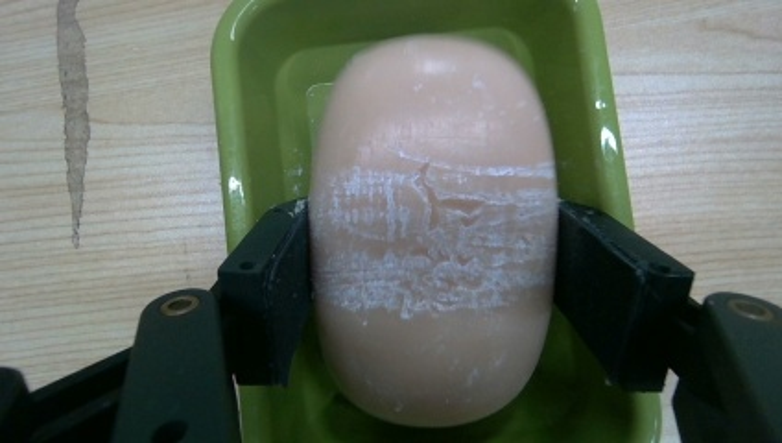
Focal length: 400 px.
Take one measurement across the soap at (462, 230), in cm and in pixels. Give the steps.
Actual size ≈ 4.8 cm
Opposite edges: (310, 230), (556, 230)
Apparent size = 556 - 310 = 246 px
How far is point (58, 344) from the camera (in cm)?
12.6
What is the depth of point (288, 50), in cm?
11.1
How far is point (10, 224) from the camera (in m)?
0.129
